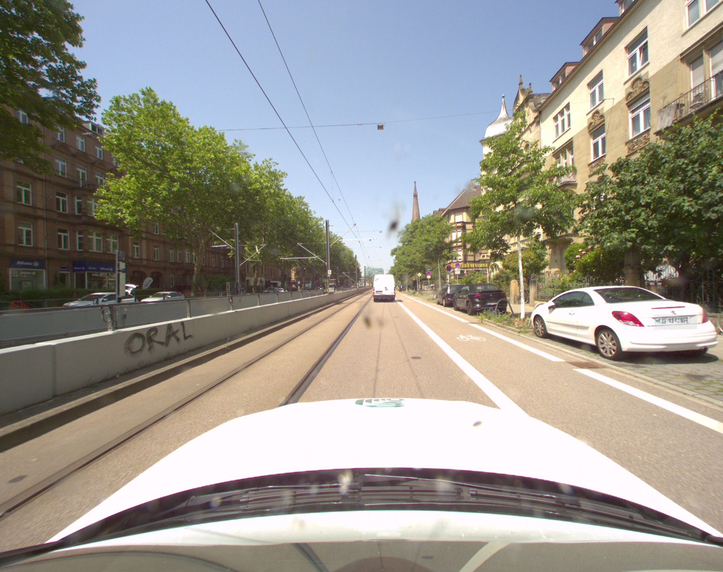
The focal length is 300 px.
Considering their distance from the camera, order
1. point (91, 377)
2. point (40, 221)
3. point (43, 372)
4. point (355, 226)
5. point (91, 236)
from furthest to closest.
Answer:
point (91, 236) > point (40, 221) > point (355, 226) > point (91, 377) > point (43, 372)

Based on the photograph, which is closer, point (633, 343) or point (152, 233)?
point (633, 343)

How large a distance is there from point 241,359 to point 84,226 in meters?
37.9

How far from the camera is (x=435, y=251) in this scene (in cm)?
2682

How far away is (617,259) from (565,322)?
616 cm

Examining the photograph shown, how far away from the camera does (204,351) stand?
692 cm

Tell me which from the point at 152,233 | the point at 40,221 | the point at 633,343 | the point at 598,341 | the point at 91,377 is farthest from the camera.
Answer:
the point at 152,233

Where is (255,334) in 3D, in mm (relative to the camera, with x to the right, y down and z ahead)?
(-3194, 1438, 9365)

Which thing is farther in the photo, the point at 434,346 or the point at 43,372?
the point at 434,346

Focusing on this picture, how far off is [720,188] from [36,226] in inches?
1789

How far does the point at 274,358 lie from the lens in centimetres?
660

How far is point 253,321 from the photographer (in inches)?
407

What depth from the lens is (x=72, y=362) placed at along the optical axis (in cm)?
437

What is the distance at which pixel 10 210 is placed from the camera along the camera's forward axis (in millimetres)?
27848

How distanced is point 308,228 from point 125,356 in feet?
196

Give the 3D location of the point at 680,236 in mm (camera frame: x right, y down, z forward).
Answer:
(8650, -1320, 7744)

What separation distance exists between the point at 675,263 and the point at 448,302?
10.8 metres

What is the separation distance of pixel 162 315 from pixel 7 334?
7.01m

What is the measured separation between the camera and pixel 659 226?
27.2ft

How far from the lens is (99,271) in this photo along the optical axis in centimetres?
3421

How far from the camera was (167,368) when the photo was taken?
5.62m

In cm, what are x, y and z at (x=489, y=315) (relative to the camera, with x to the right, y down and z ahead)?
(527, 118, 1209)

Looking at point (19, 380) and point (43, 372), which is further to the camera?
point (43, 372)
